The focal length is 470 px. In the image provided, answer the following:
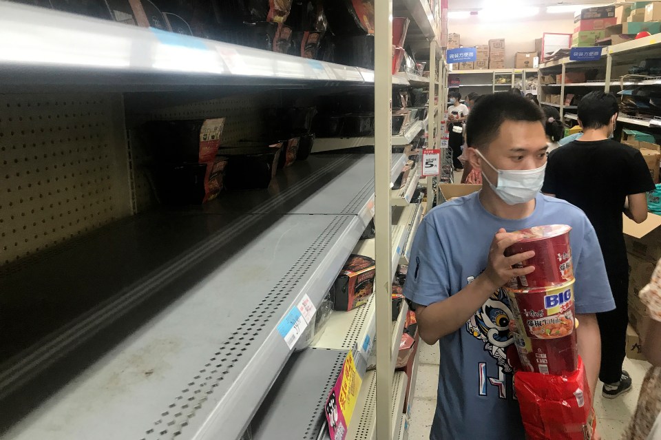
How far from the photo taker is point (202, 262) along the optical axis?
1051mm

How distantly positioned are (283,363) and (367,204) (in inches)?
34.3

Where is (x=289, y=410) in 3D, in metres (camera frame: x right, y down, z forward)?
(-0.10, 0.44, 1.08)

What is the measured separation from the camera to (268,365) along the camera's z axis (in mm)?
690

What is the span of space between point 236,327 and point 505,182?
91cm

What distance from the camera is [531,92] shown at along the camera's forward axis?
1048 centimetres

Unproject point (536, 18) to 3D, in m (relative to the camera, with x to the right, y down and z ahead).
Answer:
(5.62, -5.52, 12.76)

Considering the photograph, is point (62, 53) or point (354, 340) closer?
point (62, 53)

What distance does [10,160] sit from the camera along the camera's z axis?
1050mm

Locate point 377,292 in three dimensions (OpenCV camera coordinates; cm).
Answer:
(14, 22, 141)

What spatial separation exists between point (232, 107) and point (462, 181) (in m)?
2.96

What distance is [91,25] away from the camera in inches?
16.2

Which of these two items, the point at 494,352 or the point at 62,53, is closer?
the point at 62,53

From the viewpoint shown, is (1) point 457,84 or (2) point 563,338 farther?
(1) point 457,84

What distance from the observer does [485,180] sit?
4.64 feet

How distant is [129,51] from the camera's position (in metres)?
0.45

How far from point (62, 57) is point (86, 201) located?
1.03 m

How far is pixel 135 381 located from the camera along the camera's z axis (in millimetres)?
634

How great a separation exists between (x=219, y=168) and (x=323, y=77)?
0.73 metres

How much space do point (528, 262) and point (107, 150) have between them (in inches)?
47.1

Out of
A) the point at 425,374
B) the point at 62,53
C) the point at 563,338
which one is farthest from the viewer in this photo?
the point at 425,374

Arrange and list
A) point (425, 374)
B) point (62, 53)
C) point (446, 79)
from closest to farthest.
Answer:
point (62, 53) → point (425, 374) → point (446, 79)

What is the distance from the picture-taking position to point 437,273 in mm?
1342
